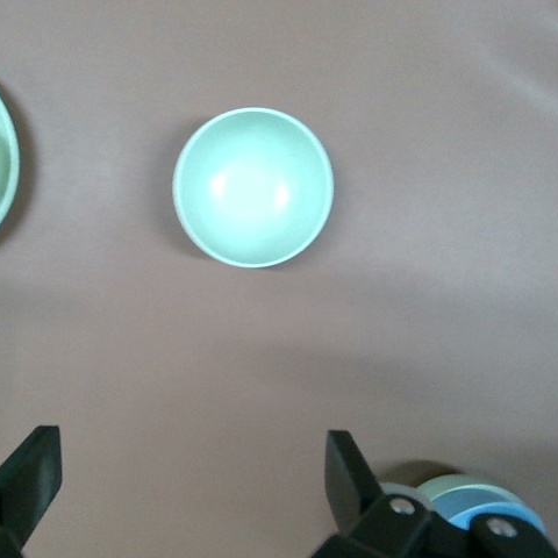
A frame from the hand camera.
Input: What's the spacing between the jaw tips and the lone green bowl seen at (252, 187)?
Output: 31 cm away.
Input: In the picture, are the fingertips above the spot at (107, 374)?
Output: No.
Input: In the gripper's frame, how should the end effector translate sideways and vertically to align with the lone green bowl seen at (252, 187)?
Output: You'd move 4 cm right and 13 cm up.
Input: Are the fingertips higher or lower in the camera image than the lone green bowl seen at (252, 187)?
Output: The fingertips are lower in the camera image.
